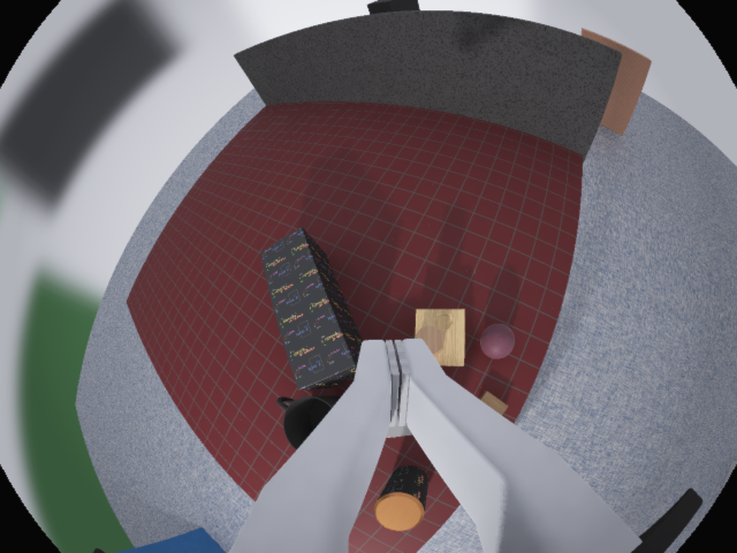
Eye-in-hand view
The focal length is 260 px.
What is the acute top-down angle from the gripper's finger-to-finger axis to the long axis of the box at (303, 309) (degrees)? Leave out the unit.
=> 67
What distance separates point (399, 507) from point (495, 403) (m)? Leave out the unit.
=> 0.21
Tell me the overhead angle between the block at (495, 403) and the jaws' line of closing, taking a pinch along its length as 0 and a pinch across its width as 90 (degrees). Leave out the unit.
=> 42
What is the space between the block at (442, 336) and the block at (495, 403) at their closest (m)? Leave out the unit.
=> 0.06
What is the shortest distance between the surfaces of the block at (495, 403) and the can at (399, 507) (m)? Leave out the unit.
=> 0.14
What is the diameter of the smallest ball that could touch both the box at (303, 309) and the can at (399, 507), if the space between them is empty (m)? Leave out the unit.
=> 0.18
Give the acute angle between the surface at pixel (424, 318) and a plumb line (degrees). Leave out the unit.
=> 90
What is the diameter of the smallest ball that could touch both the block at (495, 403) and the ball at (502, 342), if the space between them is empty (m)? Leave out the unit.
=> 0.05
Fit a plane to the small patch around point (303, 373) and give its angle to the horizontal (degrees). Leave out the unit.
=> 0
